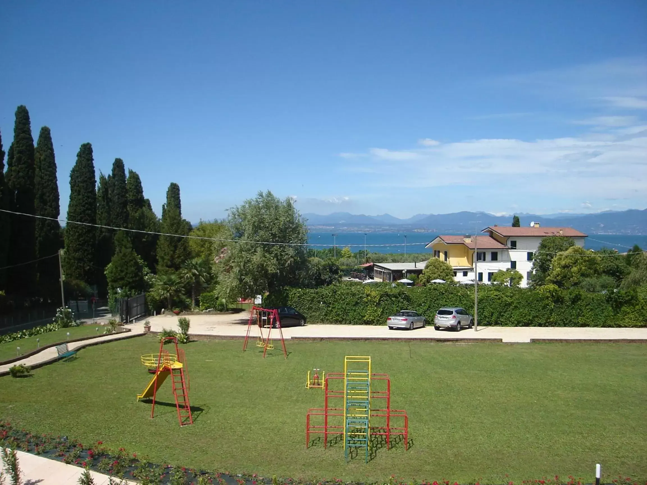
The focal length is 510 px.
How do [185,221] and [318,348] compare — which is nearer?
[318,348]

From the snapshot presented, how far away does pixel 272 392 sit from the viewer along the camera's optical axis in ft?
55.7

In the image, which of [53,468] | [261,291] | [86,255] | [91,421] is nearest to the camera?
[53,468]

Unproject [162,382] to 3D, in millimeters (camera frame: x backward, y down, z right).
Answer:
(-16172, 4423, -5070)

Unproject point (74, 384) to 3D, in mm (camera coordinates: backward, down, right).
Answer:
(-17891, 4942, -8694)

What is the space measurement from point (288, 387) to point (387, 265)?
5313 cm

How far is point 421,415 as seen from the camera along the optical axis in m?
14.4

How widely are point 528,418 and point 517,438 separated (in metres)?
1.82

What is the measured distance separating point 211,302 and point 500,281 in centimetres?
3042

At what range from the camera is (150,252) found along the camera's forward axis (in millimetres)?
54219

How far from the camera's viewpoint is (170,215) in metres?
48.4

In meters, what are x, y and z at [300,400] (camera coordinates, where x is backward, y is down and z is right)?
(-16.03, 4.95, -0.71)

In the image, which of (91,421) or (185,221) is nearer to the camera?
(91,421)

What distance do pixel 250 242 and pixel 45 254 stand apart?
62.5ft

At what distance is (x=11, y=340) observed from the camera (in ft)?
90.6

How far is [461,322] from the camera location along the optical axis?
100ft

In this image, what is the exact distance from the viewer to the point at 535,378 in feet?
61.6

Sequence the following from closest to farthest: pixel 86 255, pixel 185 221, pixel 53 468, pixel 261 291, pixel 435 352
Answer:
pixel 53 468 < pixel 435 352 < pixel 261 291 < pixel 86 255 < pixel 185 221

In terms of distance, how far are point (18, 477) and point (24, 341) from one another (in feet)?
65.3

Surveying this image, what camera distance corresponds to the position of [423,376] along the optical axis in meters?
19.1

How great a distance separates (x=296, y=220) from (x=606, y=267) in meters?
33.7

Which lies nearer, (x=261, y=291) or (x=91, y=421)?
(x=91, y=421)

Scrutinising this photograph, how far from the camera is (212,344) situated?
2633 cm
